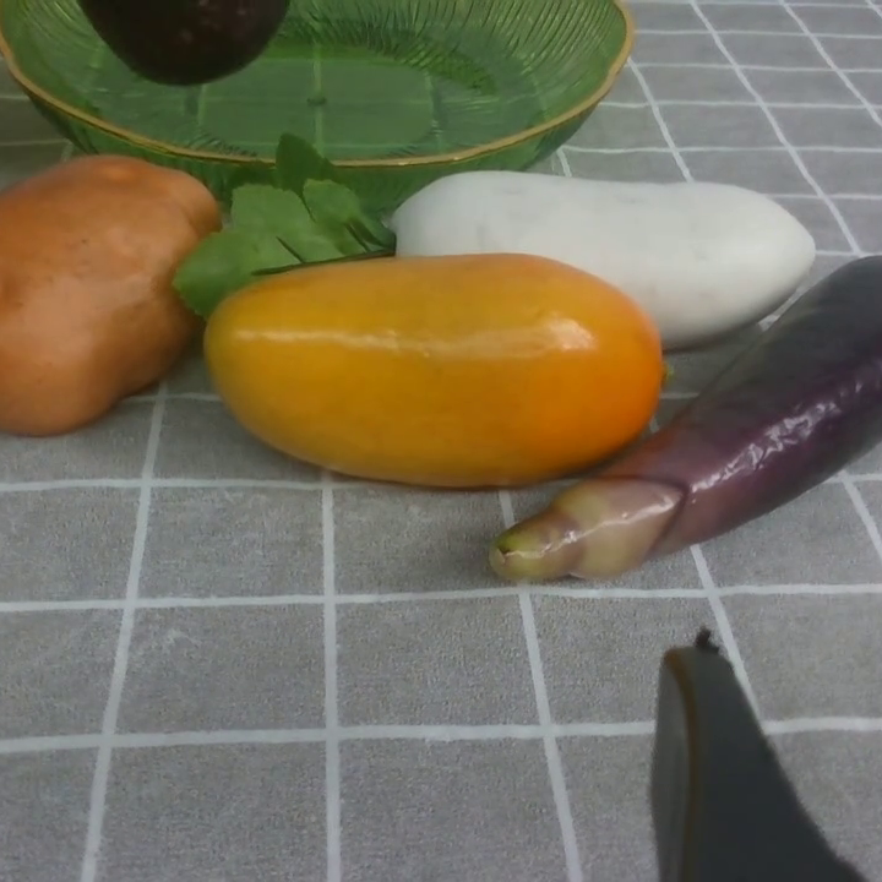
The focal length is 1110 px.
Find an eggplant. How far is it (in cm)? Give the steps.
Pixel: (825, 384)
Opposite edges: (695, 399), (779, 505)
Span in pixels = sqrt((779 - 695)**2 + (505 - 399)**2) = 135 px
Real span ~ 3.4 cm
Depth = focal length * real span / span in pixels = 1110 * 3.4 / 135 = 28.0 cm
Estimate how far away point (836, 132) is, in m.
0.467
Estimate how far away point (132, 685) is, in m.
0.252
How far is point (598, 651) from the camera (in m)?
0.265
